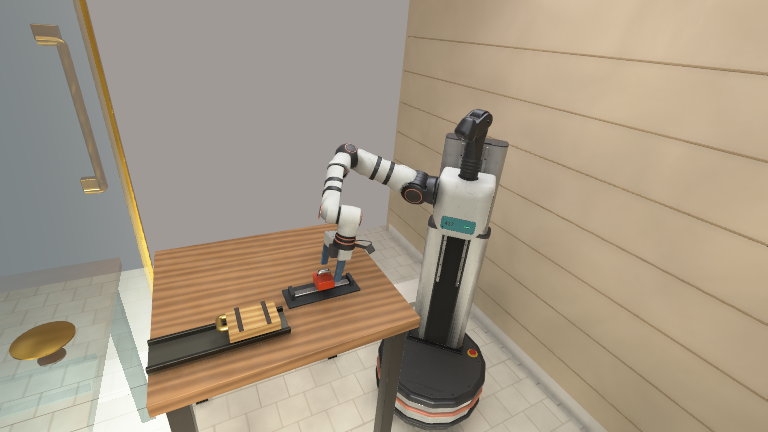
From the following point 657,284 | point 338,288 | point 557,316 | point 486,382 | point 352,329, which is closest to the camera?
point 352,329

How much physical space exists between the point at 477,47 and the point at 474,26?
0.112m

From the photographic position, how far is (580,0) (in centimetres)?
140.2

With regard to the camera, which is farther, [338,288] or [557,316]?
[557,316]

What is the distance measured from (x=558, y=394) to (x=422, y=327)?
2.549 feet

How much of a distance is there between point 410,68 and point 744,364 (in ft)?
7.340

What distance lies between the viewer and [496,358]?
1980 millimetres

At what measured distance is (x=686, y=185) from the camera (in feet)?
3.888

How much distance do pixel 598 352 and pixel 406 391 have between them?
0.852 metres

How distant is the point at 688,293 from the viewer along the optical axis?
1.224 metres

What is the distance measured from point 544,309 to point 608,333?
12.27 inches

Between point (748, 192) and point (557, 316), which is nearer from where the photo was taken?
point (748, 192)

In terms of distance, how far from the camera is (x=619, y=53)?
130.6 cm

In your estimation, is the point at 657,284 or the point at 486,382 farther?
the point at 486,382

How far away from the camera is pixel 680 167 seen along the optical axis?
1193 mm

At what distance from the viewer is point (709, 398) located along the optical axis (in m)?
1.214

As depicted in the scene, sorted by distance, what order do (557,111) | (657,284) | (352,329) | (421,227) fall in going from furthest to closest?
(421,227)
(557,111)
(657,284)
(352,329)

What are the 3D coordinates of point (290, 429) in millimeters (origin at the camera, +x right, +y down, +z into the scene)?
(-402, 917, 1533)

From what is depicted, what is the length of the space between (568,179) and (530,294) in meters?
0.630

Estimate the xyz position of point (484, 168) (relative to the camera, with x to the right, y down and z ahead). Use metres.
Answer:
(0.362, -0.171, 1.285)

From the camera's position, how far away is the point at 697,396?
124.5 centimetres

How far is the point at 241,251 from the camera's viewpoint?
1335mm

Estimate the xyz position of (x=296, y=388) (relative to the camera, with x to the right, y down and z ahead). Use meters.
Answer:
(-0.419, 0.826, 1.709)
